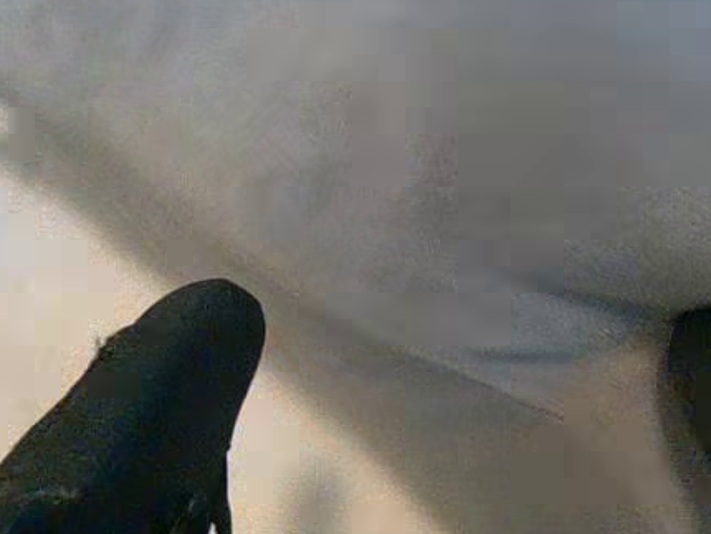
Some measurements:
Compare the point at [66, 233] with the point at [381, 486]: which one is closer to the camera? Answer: the point at [381, 486]
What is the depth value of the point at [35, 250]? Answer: 27.4cm
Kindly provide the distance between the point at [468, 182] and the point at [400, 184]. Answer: 1.3cm
